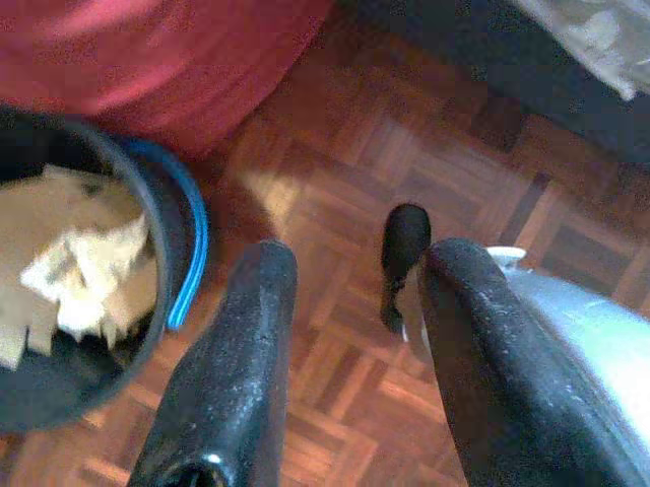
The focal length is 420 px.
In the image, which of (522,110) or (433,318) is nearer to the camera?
(433,318)

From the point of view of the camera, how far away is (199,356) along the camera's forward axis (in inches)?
2.44

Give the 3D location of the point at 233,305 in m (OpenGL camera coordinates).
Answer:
(-0.015, -0.011, -0.070)

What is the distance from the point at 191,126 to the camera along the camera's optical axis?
0.49 m

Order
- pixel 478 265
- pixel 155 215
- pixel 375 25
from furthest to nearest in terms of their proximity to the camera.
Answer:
pixel 375 25 → pixel 155 215 → pixel 478 265

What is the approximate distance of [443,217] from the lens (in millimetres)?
635

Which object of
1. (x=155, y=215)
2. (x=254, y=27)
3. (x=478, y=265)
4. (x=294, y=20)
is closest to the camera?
(x=478, y=265)

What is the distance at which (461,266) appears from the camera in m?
0.08

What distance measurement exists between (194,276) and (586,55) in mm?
445

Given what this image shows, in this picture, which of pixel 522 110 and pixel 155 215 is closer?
pixel 155 215

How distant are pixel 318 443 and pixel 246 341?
2.296 ft

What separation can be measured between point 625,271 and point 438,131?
367mm

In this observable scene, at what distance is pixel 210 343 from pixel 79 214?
17.76 inches

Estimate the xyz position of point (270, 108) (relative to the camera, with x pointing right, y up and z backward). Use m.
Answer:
(-0.080, 0.209, -0.631)

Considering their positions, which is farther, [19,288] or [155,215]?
[19,288]

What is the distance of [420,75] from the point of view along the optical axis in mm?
613

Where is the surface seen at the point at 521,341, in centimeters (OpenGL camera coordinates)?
(3.0, -1.5, -6.1)

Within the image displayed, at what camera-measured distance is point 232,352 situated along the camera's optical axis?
6.1 centimetres

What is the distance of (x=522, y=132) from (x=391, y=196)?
221 mm

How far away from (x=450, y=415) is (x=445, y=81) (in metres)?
0.62

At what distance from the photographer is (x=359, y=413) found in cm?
67.3

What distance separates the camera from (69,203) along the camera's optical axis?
1.434ft

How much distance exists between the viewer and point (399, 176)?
0.63 metres
